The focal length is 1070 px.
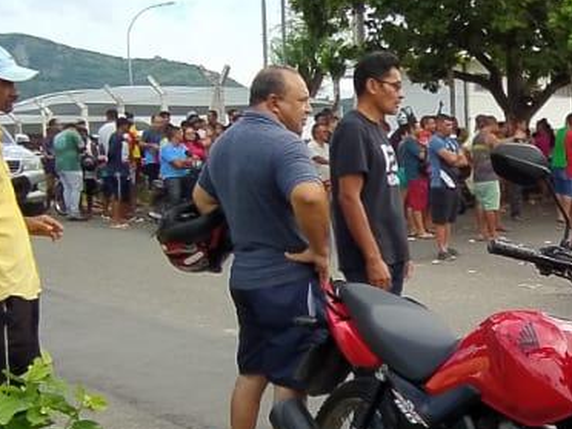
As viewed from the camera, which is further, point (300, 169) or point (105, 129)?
point (105, 129)

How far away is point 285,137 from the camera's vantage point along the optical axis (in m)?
4.10

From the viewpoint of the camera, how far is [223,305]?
29.8 ft

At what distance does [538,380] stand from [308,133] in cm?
1557

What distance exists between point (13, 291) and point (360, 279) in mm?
1367

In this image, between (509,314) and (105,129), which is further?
(105,129)

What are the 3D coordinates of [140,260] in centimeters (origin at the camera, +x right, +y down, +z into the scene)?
(-154, 53, 1271)

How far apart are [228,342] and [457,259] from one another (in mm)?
4858

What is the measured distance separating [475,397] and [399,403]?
1.41ft

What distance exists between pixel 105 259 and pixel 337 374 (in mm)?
9217

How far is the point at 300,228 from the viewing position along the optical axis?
4027 mm

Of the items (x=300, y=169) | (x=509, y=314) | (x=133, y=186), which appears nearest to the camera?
(x=509, y=314)

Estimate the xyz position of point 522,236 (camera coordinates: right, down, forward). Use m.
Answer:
(3.26, 0.28, 14.63)

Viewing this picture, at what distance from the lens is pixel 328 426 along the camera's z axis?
12.3ft

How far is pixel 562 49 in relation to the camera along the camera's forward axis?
15.5 meters

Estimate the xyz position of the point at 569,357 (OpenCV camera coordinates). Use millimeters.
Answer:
(682, 346, 2517)

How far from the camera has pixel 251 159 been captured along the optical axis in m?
4.09

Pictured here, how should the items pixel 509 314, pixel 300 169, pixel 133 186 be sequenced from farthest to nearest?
pixel 133 186, pixel 300 169, pixel 509 314

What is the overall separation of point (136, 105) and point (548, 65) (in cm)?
3665

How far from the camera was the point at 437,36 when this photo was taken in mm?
16157

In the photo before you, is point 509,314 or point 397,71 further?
point 397,71

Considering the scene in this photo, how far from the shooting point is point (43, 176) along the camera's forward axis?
22.4m

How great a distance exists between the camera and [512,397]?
2630 millimetres
